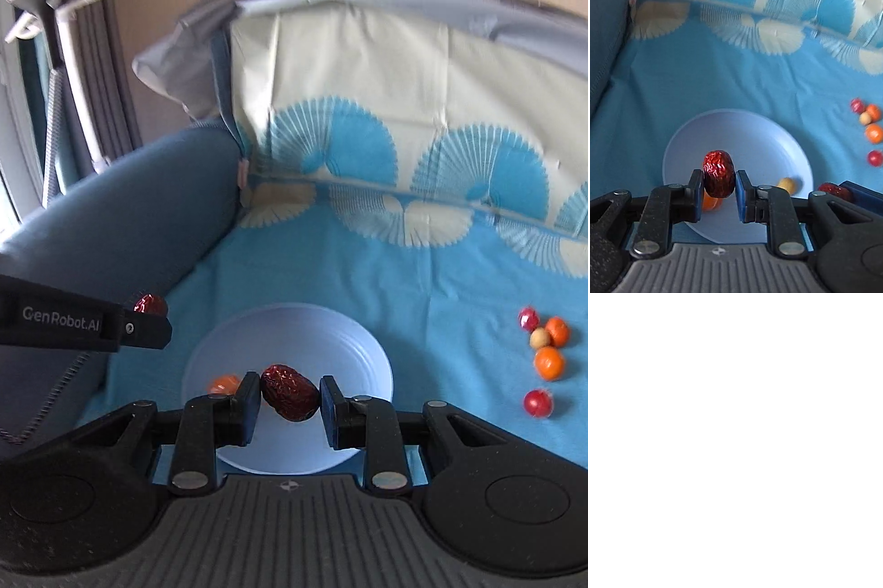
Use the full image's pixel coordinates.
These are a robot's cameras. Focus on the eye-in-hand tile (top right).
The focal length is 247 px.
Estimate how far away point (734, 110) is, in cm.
37.0
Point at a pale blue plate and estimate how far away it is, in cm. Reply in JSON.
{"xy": [691, 133], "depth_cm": 33.6}
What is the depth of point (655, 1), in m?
0.528
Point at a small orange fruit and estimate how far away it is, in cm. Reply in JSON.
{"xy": [711, 203], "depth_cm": 27.0}
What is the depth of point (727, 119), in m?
0.365
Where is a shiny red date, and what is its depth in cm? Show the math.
Position in the image: (718, 173)
Edge pixels: (716, 150), (722, 198)
Apparent size = sqrt((722 - 716)^2 + (198 - 150)^2) = 48 px
Real size ≈ 2.9 cm
Depth = focal length * real size / apparent size = 247 * 2.9 / 48 = 14.9 cm
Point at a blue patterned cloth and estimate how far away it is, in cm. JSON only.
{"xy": [794, 80], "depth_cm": 48.7}
